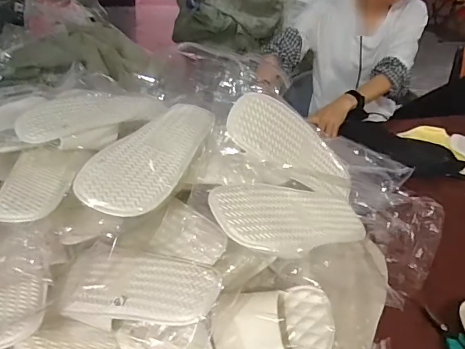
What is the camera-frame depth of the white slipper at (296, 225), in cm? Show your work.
Edges: (209, 207), (365, 232)
Physical span parallel to the image plane ≈ 19.7 cm
Span in pixels = √((365 − 209)² + (232 − 207)²) = 158 px
Focal length ≈ 420 px
Depth = focal length × physical span ÷ span in pixels = 420 × 19.7 ÷ 158 = 52.4 cm
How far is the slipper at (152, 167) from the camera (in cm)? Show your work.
Edges: (78, 198), (214, 115)
Physical span parallel to the image plane ≈ 20.9 cm
Span in pixels = √((214 − 78)² + (198 − 115)²) = 159 px
Depth = focal length × physical span ÷ span in pixels = 420 × 20.9 ÷ 159 = 55.2 cm
